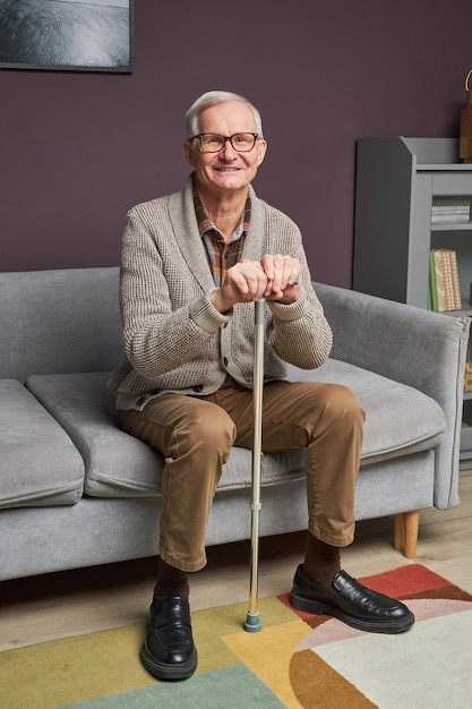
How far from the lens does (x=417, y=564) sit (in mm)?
2494

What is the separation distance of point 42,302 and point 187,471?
959 millimetres

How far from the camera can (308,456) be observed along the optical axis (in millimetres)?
2170

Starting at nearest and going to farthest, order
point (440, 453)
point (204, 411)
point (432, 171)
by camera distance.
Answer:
1. point (204, 411)
2. point (440, 453)
3. point (432, 171)

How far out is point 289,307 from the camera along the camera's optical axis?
206 cm

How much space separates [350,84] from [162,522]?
1953 millimetres

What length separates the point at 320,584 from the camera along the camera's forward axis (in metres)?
2.20

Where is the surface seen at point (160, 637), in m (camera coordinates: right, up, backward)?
(-0.16, -0.58, -1.97)

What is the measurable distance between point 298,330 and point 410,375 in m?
0.60

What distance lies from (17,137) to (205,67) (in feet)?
2.17

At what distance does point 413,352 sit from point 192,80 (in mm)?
1193

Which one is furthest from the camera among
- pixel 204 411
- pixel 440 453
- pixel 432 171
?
pixel 432 171

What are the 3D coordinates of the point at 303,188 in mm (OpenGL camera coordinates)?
(238, 581, -3381)

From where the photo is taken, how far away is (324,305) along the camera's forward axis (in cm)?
293

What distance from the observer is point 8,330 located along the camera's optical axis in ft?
8.89

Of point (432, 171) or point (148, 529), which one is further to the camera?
point (432, 171)

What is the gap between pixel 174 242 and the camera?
2.23 m

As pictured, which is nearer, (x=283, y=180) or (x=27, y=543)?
(x=27, y=543)

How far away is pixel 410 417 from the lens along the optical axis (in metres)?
2.42

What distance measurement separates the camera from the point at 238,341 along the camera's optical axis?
7.47ft

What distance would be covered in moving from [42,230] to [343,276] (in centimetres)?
112

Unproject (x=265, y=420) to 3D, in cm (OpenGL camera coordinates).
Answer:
(7, -15, -222)
